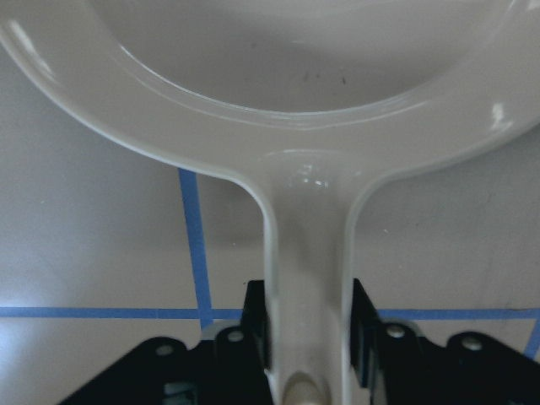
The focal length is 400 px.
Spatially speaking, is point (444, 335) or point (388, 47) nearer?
point (388, 47)

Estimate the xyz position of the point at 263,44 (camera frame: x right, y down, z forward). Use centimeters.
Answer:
(-0.6, -7.0, 17.6)

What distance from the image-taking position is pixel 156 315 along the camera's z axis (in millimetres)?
281

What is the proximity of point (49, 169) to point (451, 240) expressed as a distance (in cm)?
24.4

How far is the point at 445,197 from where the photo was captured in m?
0.231

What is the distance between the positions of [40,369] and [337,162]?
11.92 inches

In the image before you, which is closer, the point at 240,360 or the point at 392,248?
the point at 240,360

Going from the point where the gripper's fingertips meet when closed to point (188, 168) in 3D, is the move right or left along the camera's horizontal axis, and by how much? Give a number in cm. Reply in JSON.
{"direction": "left", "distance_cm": 4.4}

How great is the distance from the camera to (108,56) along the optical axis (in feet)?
0.563

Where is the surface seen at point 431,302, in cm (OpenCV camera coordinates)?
(10.6, 6.9, 27.0)

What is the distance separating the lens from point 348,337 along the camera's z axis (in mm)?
142

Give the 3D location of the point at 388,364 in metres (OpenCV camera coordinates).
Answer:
(0.025, 0.037, 0.090)

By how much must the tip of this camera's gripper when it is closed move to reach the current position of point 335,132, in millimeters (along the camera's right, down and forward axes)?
(14, -69, 16)

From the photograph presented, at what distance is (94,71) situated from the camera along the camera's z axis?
16.3 centimetres

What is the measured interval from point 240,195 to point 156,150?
0.090m

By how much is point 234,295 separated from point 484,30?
20.9 cm

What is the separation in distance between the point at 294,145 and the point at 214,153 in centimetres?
3.4

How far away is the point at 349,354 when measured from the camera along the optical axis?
0.463 ft

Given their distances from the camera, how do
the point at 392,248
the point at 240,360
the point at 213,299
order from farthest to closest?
1. the point at 213,299
2. the point at 392,248
3. the point at 240,360

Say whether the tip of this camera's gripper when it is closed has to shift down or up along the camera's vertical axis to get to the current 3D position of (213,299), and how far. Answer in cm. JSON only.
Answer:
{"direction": "down", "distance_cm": 2.9}

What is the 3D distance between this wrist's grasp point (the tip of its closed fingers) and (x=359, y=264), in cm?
10.5

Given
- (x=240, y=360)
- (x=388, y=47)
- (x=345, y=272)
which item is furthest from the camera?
(x=388, y=47)

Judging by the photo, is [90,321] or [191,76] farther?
[90,321]

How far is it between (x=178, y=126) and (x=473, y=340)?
0.130m

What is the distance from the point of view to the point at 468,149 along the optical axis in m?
0.168

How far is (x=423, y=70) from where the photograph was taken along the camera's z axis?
178mm

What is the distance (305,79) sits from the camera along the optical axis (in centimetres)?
18.2
